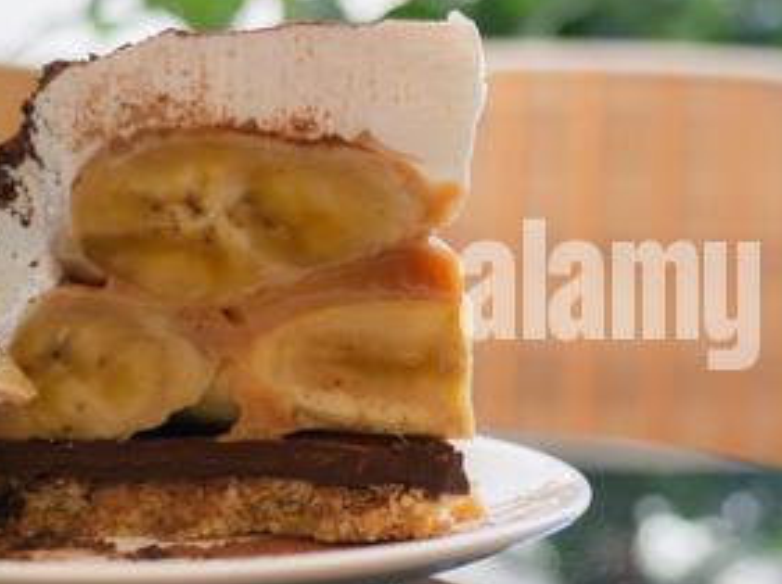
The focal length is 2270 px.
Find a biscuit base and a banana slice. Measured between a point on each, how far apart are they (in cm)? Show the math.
Biscuit base: at (232, 513), depth ≈ 33.0 cm
Banana slice: at (240, 209), depth ≈ 32.8 cm
Gap in the image plane ≈ 4.4 cm
Depth gap = 33.0 − 32.8 = 0.2 cm
Straight-line distance = √(gap in the image plane² + depth gap²) = √(4.4² + 0.2²) = 4.4 cm
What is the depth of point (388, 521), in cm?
32.9
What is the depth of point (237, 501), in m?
0.331
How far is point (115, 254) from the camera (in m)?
0.328
